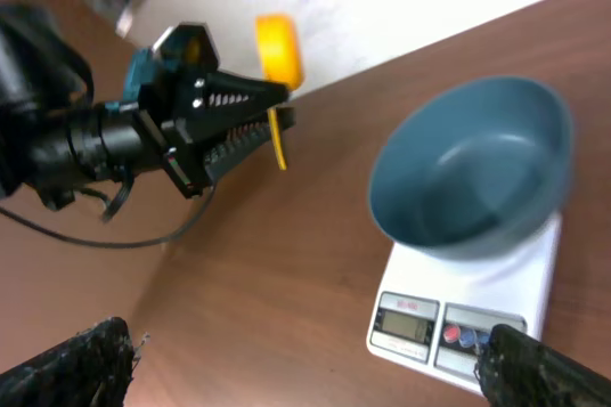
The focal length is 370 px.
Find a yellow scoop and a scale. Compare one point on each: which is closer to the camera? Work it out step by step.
Yellow scoop: at (277, 46), depth: about 25.4 cm
Scale: at (445, 300), depth: about 32.8 cm
Comparison: 25.4 < 32.8
Answer: yellow scoop
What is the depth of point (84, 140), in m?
0.245
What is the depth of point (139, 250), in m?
0.940
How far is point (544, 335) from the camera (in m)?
0.282
